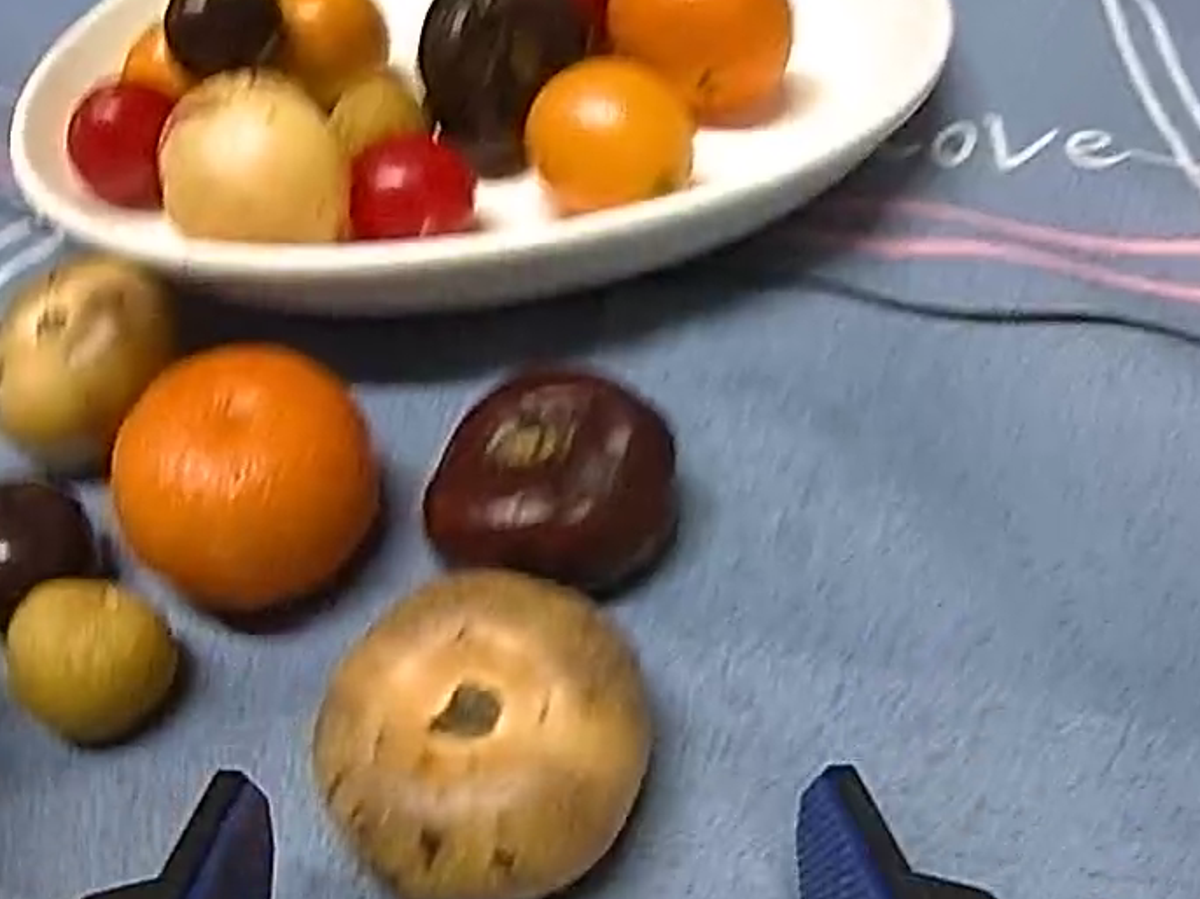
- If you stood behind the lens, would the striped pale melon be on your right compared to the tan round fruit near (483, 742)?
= no
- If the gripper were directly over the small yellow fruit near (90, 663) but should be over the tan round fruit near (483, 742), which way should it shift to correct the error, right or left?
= right
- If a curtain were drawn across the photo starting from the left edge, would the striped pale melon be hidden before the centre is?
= yes
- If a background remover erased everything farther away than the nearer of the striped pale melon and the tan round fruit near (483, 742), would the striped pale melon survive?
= no
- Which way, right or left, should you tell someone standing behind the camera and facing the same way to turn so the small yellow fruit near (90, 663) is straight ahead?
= left
